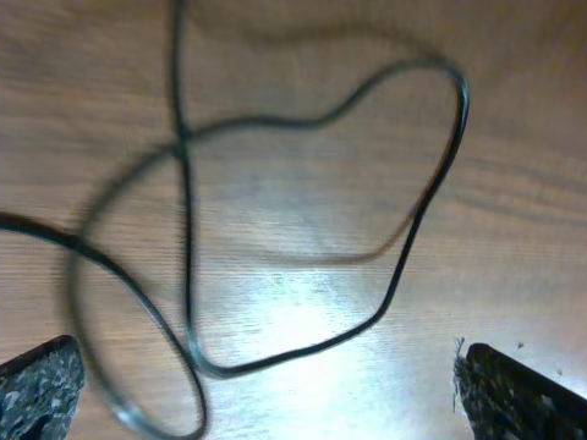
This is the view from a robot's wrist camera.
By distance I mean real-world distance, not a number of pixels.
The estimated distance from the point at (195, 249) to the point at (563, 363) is 34.1 centimeters.
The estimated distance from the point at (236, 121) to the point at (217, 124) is 0.7 centimeters.
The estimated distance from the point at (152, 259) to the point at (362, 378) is 14.7 centimeters.
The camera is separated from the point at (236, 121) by 13.8 centimeters.
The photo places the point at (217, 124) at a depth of 13.5 centimeters.
